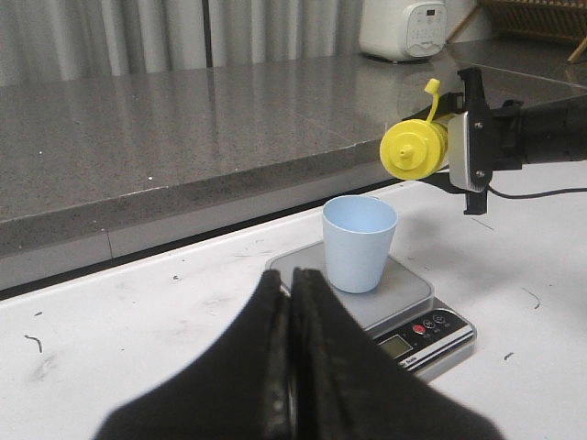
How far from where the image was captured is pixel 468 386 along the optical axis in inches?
16.42

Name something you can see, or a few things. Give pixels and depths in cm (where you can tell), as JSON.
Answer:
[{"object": "bottle", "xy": [413, 149], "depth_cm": 45.2}, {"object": "scale", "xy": [416, 296], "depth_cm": 47.3}, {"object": "black cable", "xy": [541, 194]}, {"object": "white appliance", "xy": [404, 27], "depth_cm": 118.9}]

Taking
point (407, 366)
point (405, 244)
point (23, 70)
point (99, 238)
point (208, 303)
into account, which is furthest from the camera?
point (23, 70)

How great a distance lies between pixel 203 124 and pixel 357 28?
81.5cm

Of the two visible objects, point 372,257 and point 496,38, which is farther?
point 496,38

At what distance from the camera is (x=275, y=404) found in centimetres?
6.3

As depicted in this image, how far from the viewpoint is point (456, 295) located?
53.1 cm

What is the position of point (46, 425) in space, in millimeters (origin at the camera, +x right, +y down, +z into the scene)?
(-206, 188, 375)

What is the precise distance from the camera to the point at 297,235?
643 mm

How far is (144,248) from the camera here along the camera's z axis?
0.590 meters

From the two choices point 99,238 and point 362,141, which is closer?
point 99,238

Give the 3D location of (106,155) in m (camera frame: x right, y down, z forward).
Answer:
(-0.267, -0.063, 0.644)

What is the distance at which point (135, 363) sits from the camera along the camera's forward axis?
0.436 metres

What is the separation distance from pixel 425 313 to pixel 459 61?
103.6 cm

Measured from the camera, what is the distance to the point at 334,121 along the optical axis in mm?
801

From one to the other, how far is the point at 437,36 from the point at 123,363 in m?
1.154

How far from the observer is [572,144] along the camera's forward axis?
16.24 inches

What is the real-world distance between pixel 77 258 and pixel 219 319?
0.197 m
